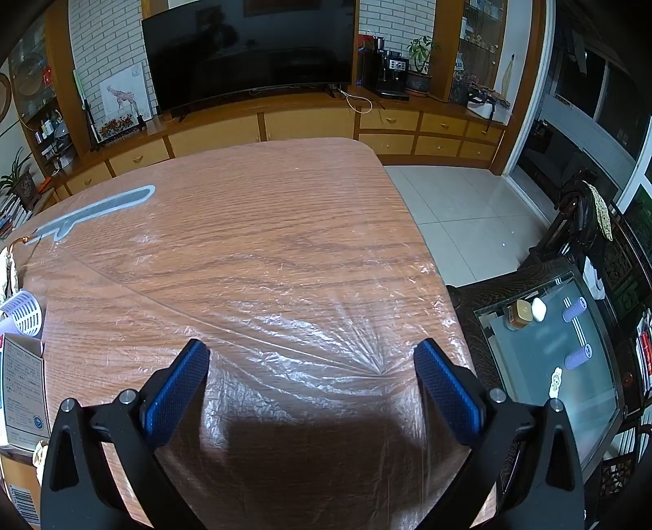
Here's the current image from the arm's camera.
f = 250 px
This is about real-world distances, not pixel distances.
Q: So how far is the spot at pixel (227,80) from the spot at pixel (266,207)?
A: The straight-line distance between the spot at pixel (227,80) and the spot at pixel (266,207) is 151.6 centimetres.
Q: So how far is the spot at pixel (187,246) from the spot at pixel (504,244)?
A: The straight-line distance between the spot at pixel (187,246) and the spot at pixel (504,244) is 167.3 centimetres.
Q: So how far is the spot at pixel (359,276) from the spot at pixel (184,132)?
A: The straight-line distance between the spot at pixel (359,276) and the spot at pixel (184,132) is 150.6 centimetres.
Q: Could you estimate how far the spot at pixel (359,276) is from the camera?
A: The spot at pixel (359,276) sits 13.9 centimetres from the camera.
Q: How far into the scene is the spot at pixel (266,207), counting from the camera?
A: The distance between the camera and the spot at pixel (266,207) comes out to 17.3 centimetres.
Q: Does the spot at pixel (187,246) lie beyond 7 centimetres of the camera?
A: yes
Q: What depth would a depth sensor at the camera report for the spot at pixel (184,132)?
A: Seen from the camera, the spot at pixel (184,132) lies at a depth of 113.4 centimetres.
